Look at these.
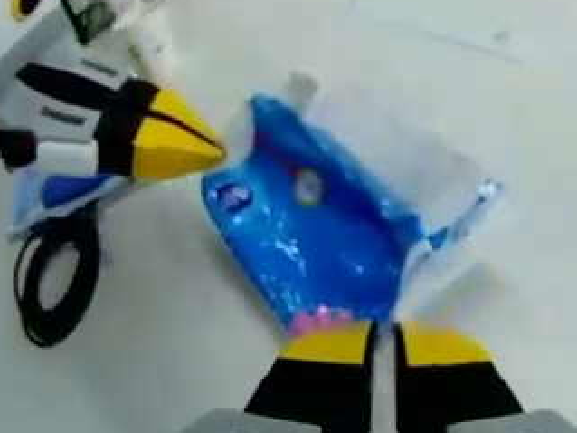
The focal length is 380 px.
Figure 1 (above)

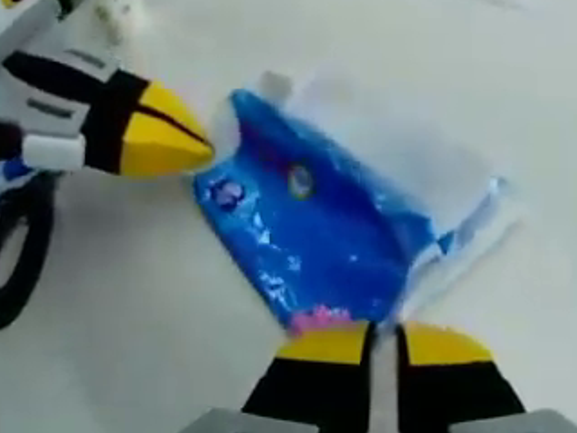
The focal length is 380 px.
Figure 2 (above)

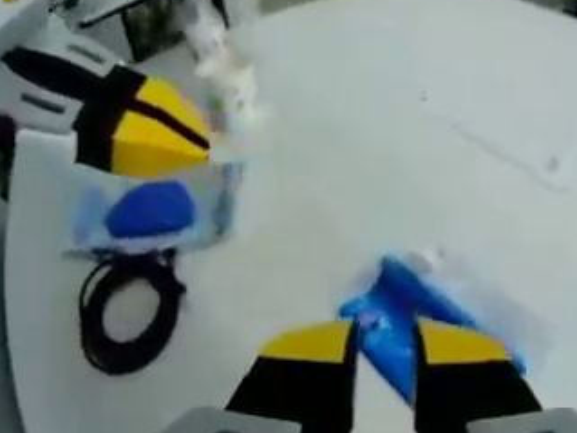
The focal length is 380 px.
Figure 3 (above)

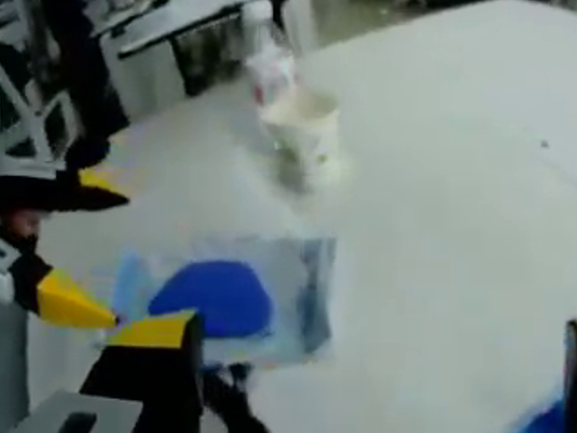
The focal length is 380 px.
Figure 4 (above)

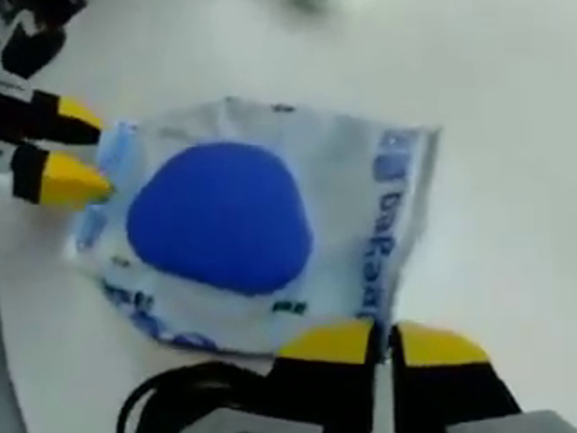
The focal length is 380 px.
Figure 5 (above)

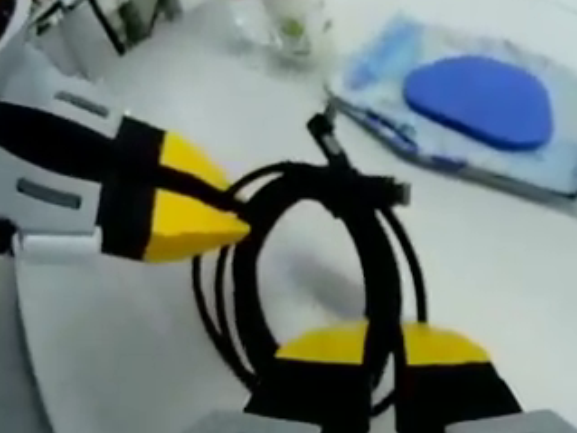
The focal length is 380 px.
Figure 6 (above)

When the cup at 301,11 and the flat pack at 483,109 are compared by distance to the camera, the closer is the flat pack.
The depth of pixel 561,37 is 24cm.
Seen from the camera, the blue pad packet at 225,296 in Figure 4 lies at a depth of 30cm.
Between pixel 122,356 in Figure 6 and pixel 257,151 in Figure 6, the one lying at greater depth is pixel 257,151 in Figure 6.
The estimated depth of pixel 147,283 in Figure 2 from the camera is 19cm.
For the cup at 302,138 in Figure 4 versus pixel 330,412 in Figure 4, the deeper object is the cup at 302,138 in Figure 4.
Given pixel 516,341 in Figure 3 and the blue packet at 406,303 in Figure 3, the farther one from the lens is the blue packet at 406,303 in Figure 3.
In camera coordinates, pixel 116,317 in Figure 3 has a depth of 32cm.
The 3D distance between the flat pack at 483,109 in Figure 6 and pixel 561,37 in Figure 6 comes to 14cm.
